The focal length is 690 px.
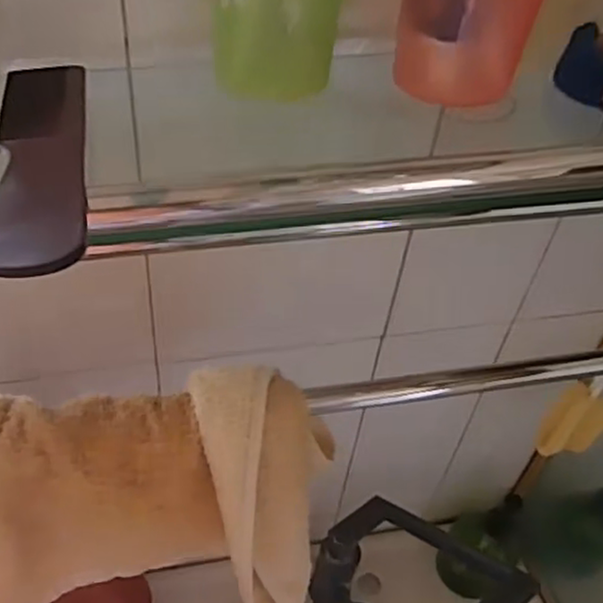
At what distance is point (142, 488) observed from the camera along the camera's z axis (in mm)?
361

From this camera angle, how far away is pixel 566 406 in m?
0.626

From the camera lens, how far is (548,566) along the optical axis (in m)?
0.805

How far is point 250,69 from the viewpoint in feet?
1.186

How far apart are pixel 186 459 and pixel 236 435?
34 mm

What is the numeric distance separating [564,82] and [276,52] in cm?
15.9

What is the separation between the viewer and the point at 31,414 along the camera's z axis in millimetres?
329

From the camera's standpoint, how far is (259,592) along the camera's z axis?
1.314 feet

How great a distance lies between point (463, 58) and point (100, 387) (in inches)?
17.26

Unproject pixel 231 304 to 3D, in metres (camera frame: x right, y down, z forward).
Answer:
(-0.061, 0.006, 0.585)

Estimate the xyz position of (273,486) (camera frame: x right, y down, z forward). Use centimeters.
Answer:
(-1.6, 10.6, 37.7)

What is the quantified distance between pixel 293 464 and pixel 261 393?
52mm

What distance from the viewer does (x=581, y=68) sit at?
395 mm

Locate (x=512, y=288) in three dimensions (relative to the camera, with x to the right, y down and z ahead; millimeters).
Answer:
(180, -6, 619)

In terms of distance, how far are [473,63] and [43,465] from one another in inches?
11.76

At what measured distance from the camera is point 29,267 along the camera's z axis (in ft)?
0.609

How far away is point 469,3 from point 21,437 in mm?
294

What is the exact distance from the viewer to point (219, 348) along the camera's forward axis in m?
0.599
